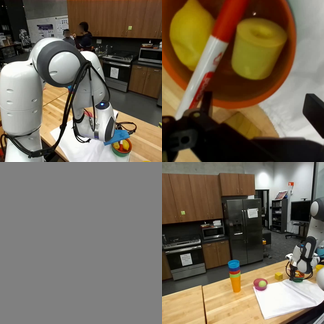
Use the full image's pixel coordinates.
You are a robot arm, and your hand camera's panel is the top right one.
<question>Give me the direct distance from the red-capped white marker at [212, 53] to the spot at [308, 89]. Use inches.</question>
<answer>4.8</answer>
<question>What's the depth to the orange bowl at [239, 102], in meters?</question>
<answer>0.160</answer>
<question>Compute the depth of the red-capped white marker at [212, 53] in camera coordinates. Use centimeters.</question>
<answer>12.8</answer>
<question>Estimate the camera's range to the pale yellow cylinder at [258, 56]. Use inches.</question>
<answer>5.1</answer>
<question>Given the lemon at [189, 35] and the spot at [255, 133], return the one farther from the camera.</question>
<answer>spot at [255, 133]</answer>
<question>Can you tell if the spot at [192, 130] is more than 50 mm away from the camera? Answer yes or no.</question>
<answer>yes</answer>
